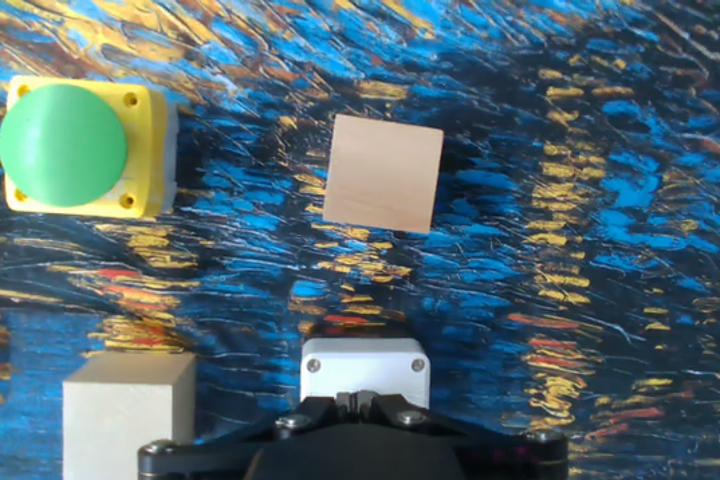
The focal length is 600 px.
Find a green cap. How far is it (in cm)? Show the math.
Location: (61, 142)
Edges: (17, 101), (107, 191)
Apparent size = √((107 − 17)² + (191 − 101)²) = 127 px
Real size ≈ 5.9 cm
Distance = focal length × real size ÷ apparent size = 600 × 5.9 ÷ 127 = 27.9 cm
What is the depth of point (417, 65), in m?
0.385
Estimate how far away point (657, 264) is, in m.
0.408
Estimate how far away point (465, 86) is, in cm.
38.8
